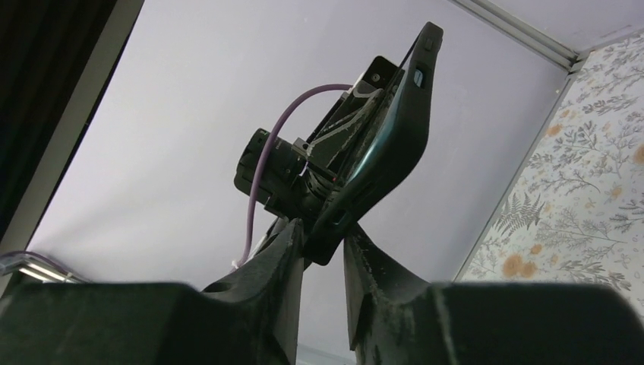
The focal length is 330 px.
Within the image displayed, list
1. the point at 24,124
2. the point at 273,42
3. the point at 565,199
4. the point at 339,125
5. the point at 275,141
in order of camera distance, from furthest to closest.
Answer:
the point at 24,124
the point at 273,42
the point at 565,199
the point at 275,141
the point at 339,125

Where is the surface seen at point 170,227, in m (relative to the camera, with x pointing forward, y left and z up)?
(0.794, 0.376, -0.100)

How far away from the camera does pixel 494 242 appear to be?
67.5 cm

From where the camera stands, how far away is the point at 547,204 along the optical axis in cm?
58.8

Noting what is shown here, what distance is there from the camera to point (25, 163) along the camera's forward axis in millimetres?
2051

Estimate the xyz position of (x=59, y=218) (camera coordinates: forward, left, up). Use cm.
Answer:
(78.3, 64.0, -7.8)

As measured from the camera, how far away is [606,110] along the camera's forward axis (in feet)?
1.868

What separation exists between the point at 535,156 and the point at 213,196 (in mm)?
725

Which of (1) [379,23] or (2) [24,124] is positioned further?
(2) [24,124]

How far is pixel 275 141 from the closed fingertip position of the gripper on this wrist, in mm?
202

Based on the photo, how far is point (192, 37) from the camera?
748 millimetres

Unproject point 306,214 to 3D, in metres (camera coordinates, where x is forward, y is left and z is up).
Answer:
(0.350, 0.020, -0.030)

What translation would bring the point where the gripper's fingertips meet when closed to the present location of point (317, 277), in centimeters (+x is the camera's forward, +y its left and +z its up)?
(66.4, 1.7, -20.6)

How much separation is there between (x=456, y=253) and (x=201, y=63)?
2.521 ft

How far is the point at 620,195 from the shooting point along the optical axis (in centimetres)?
46.8

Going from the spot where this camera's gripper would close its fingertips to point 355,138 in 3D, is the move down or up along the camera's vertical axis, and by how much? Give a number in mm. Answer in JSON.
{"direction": "up", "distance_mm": 50}

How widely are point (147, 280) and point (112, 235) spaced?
13.9cm

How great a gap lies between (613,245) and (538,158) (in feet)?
0.909

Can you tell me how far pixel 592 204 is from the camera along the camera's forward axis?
1.640ft

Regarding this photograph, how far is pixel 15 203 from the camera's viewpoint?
212.5 centimetres

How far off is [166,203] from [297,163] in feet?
1.899

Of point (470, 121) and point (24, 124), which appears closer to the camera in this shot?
point (470, 121)

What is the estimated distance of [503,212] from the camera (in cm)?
69.6

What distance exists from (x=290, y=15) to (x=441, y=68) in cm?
37.3

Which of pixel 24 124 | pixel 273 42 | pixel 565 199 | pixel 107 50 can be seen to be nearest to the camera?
pixel 565 199

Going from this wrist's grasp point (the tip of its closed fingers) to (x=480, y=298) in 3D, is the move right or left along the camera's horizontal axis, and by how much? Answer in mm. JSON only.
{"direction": "right", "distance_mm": 16}
